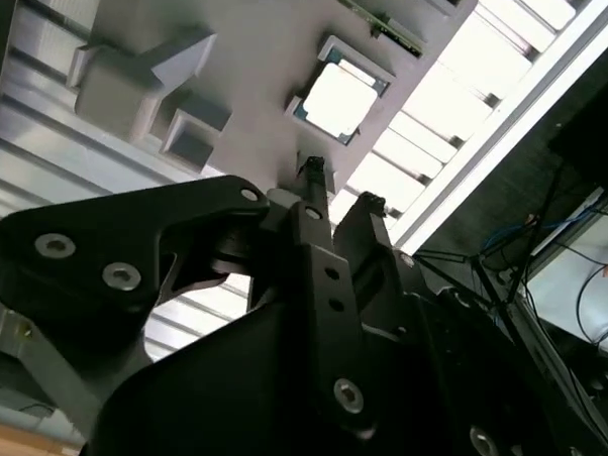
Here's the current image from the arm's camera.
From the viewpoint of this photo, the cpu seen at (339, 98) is 28.3 cm away.
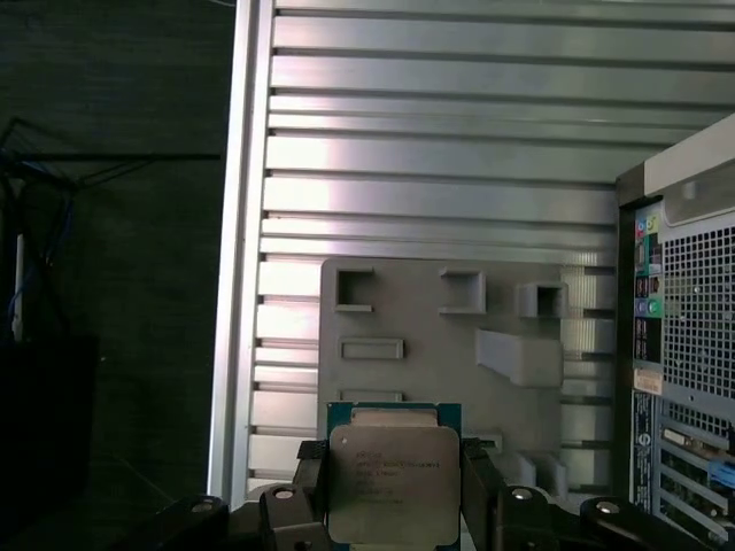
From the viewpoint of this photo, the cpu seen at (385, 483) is 14.7 cm away.
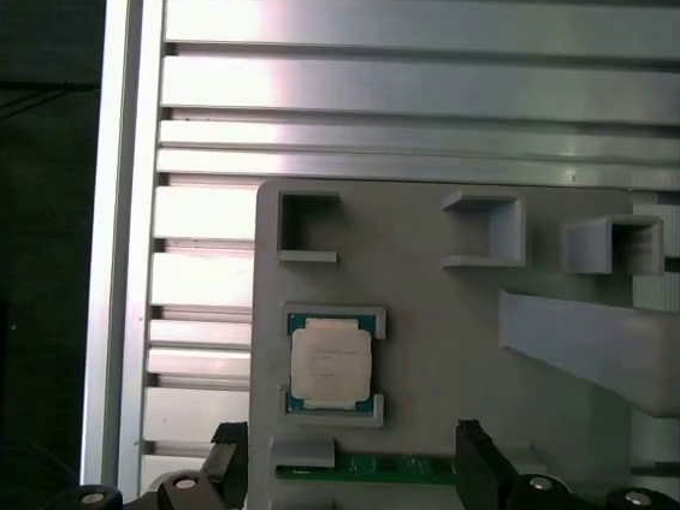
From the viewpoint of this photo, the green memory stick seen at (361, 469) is 25.2 cm away.
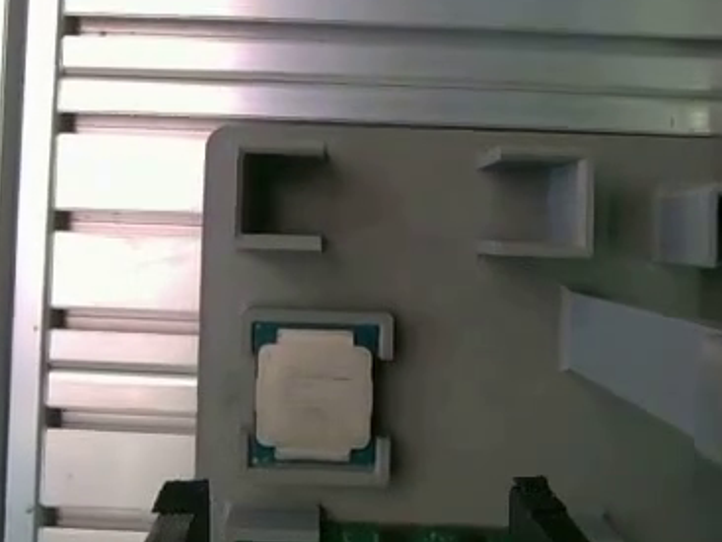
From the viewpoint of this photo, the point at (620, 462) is 31.8 cm away.
